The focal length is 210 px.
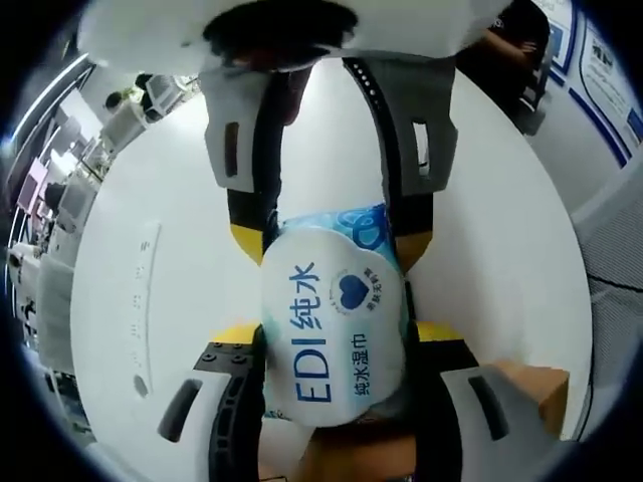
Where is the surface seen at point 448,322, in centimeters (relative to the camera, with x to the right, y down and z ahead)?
(9.3, 7.0, 13.8)

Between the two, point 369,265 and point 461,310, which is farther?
point 461,310

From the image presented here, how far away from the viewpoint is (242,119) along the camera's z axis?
7.1 centimetres

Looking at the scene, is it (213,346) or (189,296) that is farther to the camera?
(189,296)

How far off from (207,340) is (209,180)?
201 mm

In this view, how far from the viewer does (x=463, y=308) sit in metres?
0.140

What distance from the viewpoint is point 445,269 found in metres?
0.157

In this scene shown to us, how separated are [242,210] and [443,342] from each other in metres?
0.116

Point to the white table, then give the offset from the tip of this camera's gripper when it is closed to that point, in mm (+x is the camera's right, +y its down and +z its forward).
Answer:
(181, 261), offset (-170, -18, 79)

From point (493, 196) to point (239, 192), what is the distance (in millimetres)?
232

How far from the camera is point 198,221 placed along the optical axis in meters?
0.222

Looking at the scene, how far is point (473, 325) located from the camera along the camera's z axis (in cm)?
13.2

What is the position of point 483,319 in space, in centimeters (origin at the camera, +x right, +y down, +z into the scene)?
(12.8, 7.2, 13.2)

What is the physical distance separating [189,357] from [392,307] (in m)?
0.205

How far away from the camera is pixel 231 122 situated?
0.235 ft

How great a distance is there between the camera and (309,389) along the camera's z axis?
73 millimetres

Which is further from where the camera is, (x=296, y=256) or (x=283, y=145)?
(x=283, y=145)

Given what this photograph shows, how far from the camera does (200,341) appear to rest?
0.161 meters
